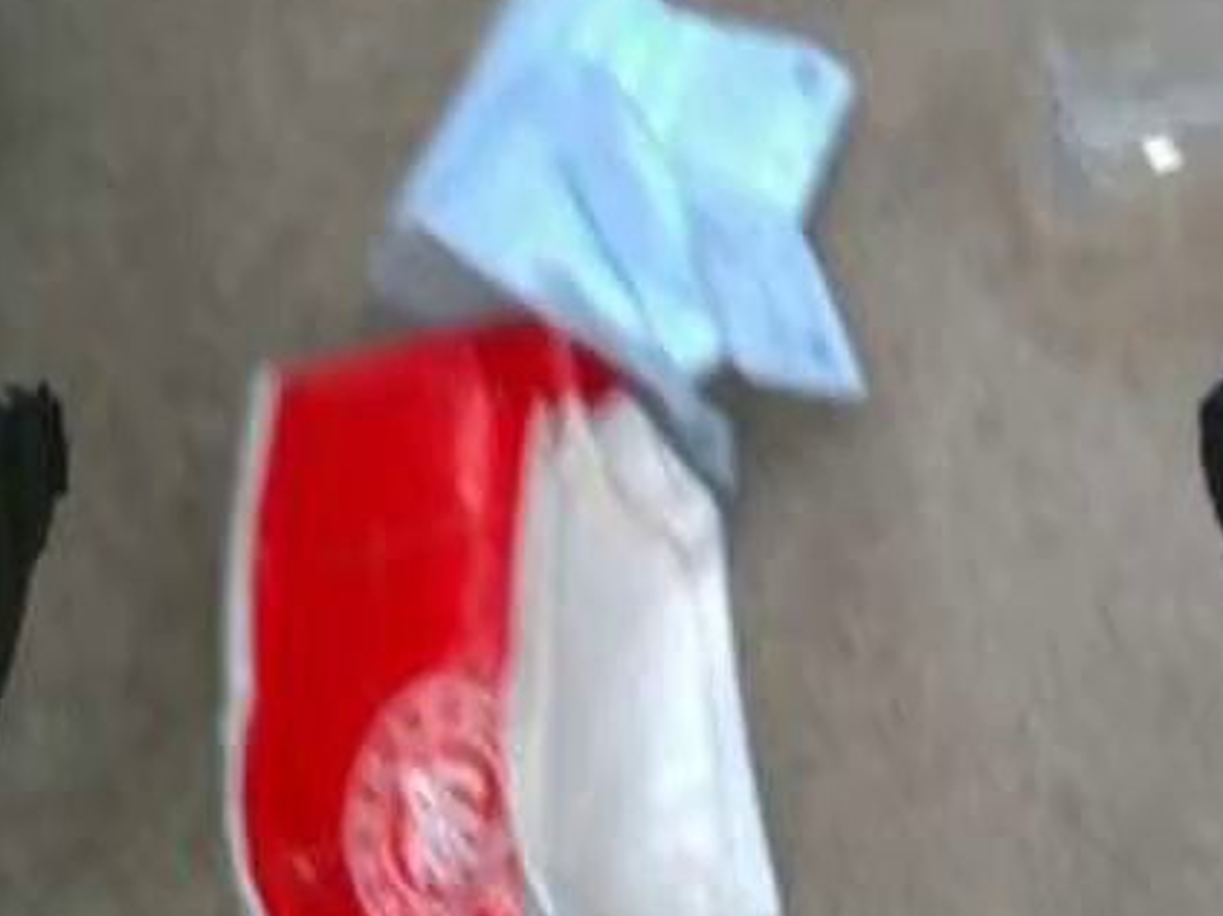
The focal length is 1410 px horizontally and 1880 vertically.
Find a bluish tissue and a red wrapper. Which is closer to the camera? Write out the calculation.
Bluish tissue: pixel (644, 166), depth: about 28.2 cm
Red wrapper: pixel (470, 850), depth: about 25.6 cm
Depths: 25.6 < 28.2
Closer: red wrapper
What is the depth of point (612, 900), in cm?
23.0
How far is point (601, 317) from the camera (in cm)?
26.5
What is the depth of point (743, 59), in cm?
31.3
